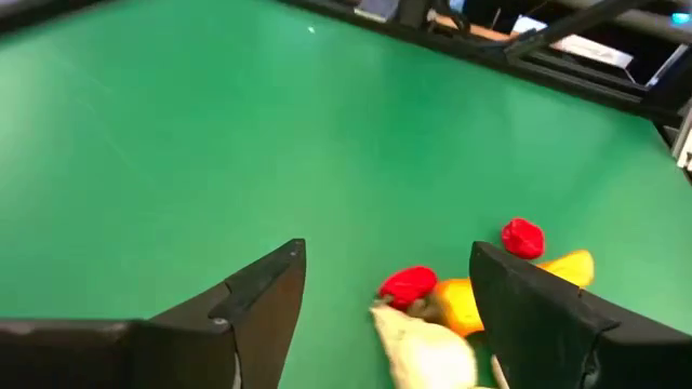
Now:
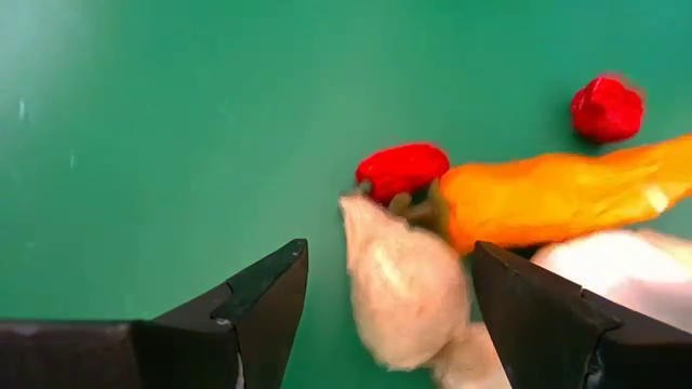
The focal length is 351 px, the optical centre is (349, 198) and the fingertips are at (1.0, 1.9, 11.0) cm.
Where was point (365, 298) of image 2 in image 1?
[405, 373]
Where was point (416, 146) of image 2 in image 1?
[416, 268]
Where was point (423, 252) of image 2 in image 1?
[440, 336]
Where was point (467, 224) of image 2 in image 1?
[460, 317]
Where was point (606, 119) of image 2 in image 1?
[523, 245]
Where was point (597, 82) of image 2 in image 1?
[513, 222]
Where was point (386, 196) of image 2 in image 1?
[404, 303]
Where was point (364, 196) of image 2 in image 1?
[387, 305]
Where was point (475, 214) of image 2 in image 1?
[464, 310]
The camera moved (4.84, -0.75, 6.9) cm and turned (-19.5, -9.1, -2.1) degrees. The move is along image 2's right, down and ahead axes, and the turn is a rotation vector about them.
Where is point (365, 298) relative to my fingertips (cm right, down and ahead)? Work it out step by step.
In image 1: (405, 373)
Lens distortion: small
Corrected for the turn = (405, 373) rotated by (19.5, 9.1, 2.1) degrees = (452, 247)
Parallax in x = 452 - 365 = 87 px
Pixels from centre = 452 - 349 = 103 px
Depth = (focal length * move right - pixels from centre * move ahead) / parallax = (351 * 4.84 - 103 * 6.9) / 87 = (1698.84 - 710.7) / 87 = 988.14 / 87 = 11.4 cm
Right of the camera = (x - centre x) * depth / focal length = (365 - 349) * 11.4 / 351 = 0.5 cm
Down from the camera = (y - centre y) * depth / focal length = (298 - 198) * 11.4 / 351 = 3.2 cm
From the fingertips = (right, down, depth) - fingertips = (0.5, 3.2, 11.4) - (1.0, 1.9, 11.0) = (-0.5, 1.3, 0.4) cm
Between the fingers? maybe
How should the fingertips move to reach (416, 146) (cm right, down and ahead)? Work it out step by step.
In image 1: (416, 268)
Lens distortion: small
Corrected for the turn = (416, 268) rotated by (19.5, 9.1, 2.1) degrees = (475, 151)
Parallax in x = 475 - 416 = 59 px
Pixels from centre = 475 - 349 = 126 px
Depth = (focal length * move right - pixels from centre * move ahead) / parallax = (351 * 4.84 - 126 * 6.9) / 59 = (1698.84 - 869.4) / 59 = 829.44 / 59 = 14.1 cm
Right of the camera = (x - centre x) * depth / focal length = (416 - 349) * 14.1 / 351 = 2.7 cm
Down from the camera = (y - centre y) * depth / focal length = (146 - 198) * 14.1 / 351 = -2.1 cm
From the fingertips = (right, down, depth) - fingertips = (2.7, -2.1, 14.1) - (1.0, 1.9, 11.0) = (1.7, -4.0, 3.1) cm
Between the fingers? no
